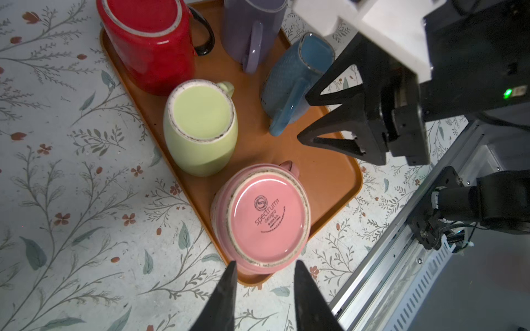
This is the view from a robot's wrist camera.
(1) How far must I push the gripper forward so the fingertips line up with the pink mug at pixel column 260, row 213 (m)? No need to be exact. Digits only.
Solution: 0.06
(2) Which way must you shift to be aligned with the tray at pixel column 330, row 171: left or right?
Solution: right
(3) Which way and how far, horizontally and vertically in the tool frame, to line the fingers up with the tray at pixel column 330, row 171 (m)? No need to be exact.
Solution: right 0.12, down 0.07
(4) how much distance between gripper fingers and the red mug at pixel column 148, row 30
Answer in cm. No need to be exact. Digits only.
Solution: 23
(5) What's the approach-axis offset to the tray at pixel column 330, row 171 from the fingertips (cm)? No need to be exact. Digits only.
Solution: 22
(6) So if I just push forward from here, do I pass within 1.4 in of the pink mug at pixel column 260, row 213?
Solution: yes
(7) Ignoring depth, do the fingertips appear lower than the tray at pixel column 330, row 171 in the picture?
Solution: yes
